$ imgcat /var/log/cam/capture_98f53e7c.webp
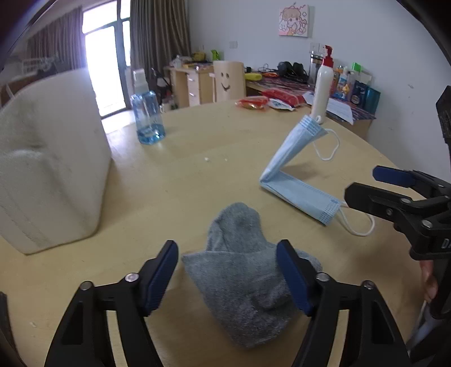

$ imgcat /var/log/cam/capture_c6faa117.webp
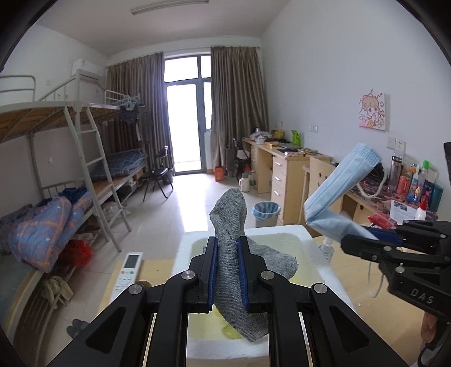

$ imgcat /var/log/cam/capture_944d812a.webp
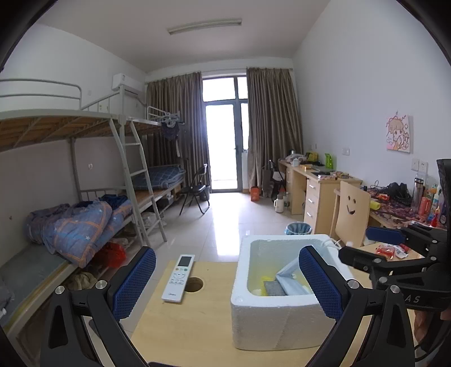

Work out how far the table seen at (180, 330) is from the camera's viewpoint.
26.9 centimeters
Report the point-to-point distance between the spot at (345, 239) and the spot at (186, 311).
111.9 centimeters
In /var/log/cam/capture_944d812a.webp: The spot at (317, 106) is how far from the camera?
227.7 centimeters
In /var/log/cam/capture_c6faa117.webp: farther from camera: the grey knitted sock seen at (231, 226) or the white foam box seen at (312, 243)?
the white foam box
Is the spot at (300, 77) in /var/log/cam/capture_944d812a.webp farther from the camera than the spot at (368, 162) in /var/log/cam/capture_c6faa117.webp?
yes
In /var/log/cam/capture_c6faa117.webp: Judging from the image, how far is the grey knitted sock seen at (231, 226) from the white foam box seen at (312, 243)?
14.1 centimeters
